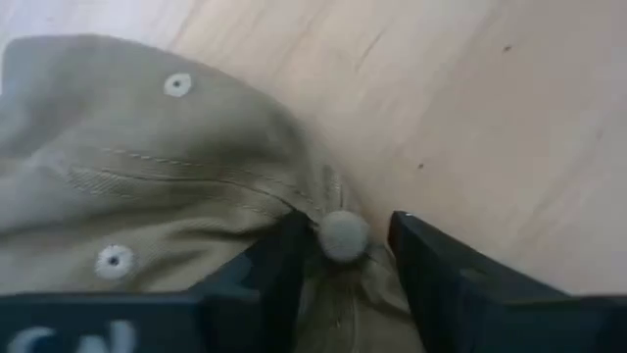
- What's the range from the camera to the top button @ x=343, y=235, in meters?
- 0.095 m
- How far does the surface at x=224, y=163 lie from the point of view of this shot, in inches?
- 3.9 in
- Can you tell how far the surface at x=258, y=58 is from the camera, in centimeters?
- 11.2 cm
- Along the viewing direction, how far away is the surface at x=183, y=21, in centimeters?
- 11.6 cm
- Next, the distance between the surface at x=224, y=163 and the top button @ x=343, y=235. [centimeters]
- 4.3 cm
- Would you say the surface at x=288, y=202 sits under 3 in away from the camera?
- No
